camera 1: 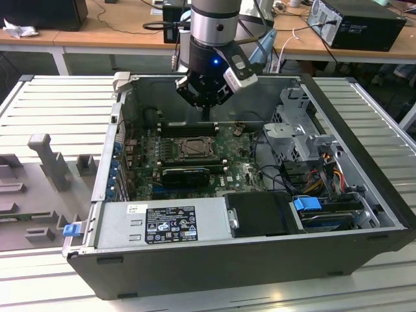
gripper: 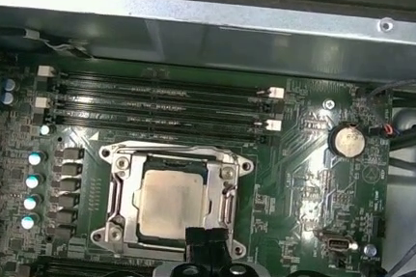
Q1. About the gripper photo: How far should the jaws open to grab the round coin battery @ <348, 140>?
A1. Around 1.0 inches

